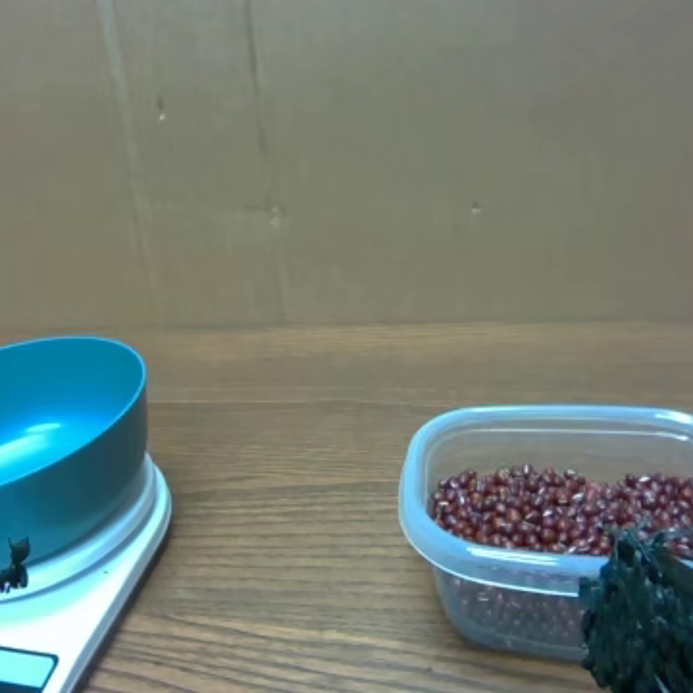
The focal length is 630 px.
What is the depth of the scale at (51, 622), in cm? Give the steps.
Actual size ≈ 4.9 cm
Edge pixels: (42, 560), (122, 612)
Apparent size = √((122 - 42)² + (612 - 560)²) = 95 px
Distance from the camera = focal length · actual size / apparent size = 630 · 4.9 / 95 = 32.5 cm
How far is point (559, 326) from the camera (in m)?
0.583
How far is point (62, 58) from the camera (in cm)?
59.5
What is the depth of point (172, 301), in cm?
67.7
